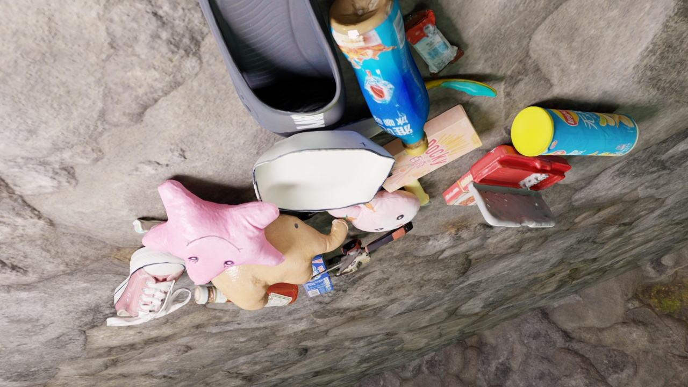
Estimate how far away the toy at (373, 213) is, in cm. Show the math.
Edges: (328, 212), (419, 203)
Actual size across the view ≈ 15.2 cm
Size in pixels = √((419 - 328)² + (212 - 203)²) = 91 px
Focal length ≈ 490 px
Distance = focal length × actual size / size in pixels = 490 × 15.2 / 91 = 81.8 cm
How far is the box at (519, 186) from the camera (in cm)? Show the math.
Edges: (470, 168), (569, 168)
Actual size across the view ≈ 15.9 cm
Size in pixels = 569 - 470 = 99 px
Distance = focal length × actual size / size in pixels = 490 × 15.9 / 99 = 78.7 cm
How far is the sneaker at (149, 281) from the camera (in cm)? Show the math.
Edges: (114, 293), (191, 293)
Actual size across the view ≈ 12.4 cm
Size in pixels = 191 - 114 = 77 px
Distance = focal length × actual size / size in pixels = 490 × 12.4 / 77 = 78.9 cm
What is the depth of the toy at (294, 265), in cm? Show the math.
Edges: (245, 309), (339, 219)
Actual size across the view ≈ 20.4 cm
Size in pixels = √((339 - 245)² + (309 - 219)²) = 130 px
Distance = focal length × actual size / size in pixels = 490 × 20.4 / 130 = 76.9 cm
